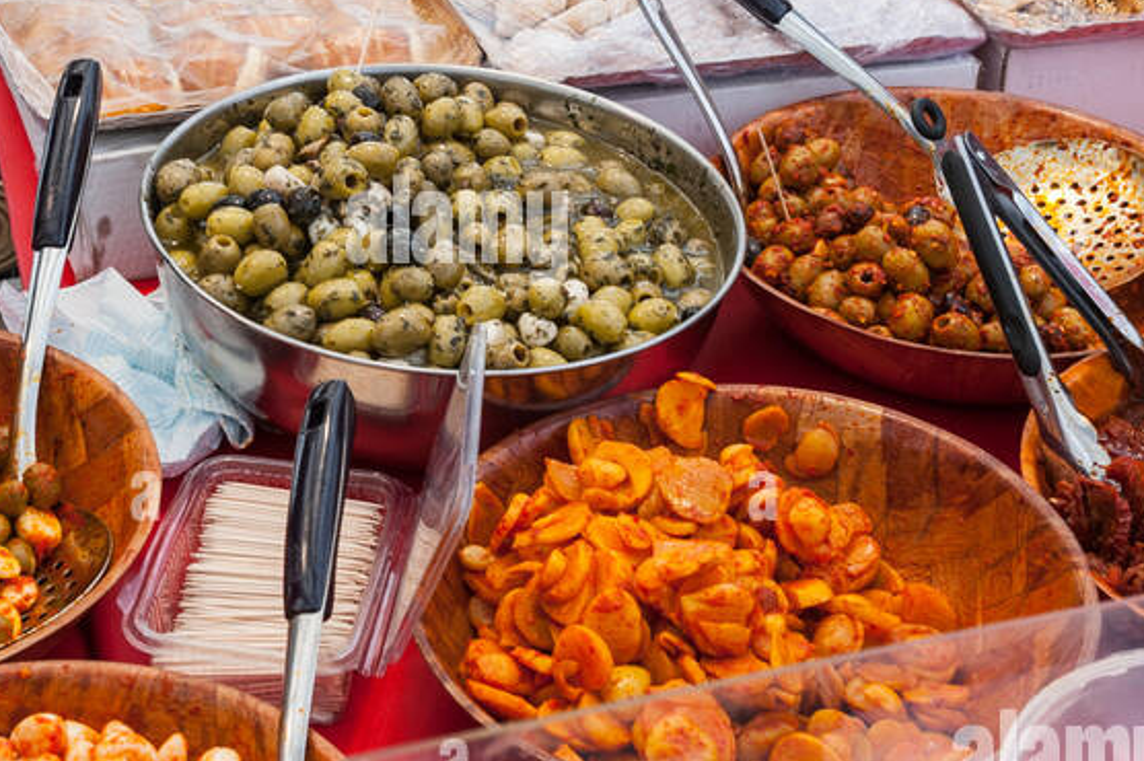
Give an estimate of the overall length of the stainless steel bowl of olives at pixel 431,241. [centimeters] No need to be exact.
31 cm.
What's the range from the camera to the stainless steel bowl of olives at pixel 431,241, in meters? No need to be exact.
1.43 m.
